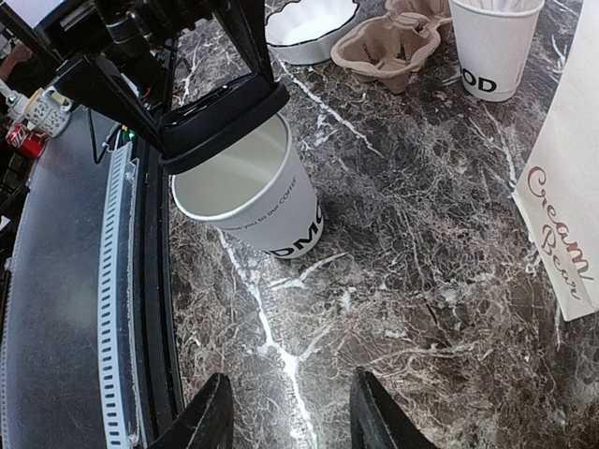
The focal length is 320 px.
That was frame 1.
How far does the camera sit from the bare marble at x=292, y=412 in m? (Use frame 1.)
The depth is 0.219 m.

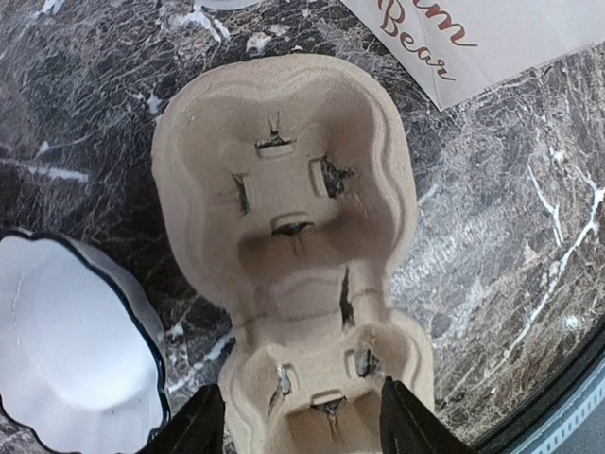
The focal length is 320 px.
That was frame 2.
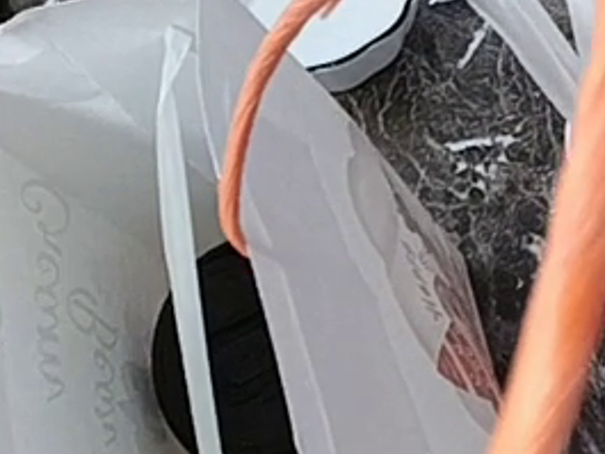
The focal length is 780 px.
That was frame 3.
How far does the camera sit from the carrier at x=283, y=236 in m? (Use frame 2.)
Estimated at 0.166 m.

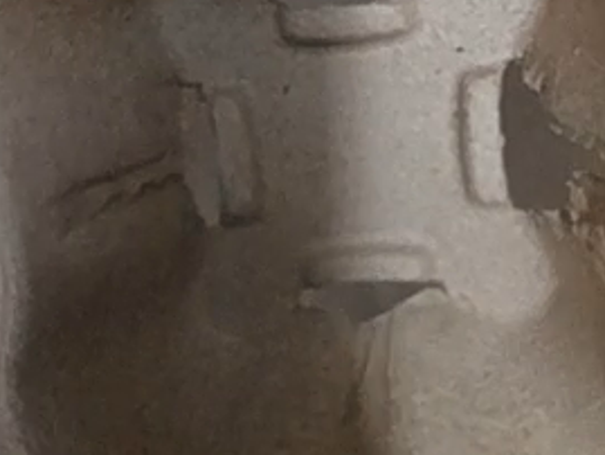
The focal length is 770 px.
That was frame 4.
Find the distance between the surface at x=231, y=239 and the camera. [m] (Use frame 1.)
The depth is 0.308 m.

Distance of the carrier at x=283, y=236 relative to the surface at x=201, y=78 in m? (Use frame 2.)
~0.087 m

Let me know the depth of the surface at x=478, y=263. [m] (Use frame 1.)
Depth: 0.213 m.

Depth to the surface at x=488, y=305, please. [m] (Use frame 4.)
0.105 m or so.

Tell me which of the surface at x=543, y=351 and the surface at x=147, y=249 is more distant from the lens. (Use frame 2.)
Probably the surface at x=543, y=351.

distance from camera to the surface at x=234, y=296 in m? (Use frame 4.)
Close to 0.111 m.

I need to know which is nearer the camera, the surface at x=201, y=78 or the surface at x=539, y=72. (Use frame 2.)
I'd say the surface at x=201, y=78.

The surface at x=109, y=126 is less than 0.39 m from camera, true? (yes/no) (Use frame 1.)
no

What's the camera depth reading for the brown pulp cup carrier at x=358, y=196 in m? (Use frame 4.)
Roughly 0.107 m.

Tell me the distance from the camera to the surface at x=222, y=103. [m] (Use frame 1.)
About 0.145 m from the camera.

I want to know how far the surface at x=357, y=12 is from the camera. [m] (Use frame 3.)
About 0.448 m from the camera.

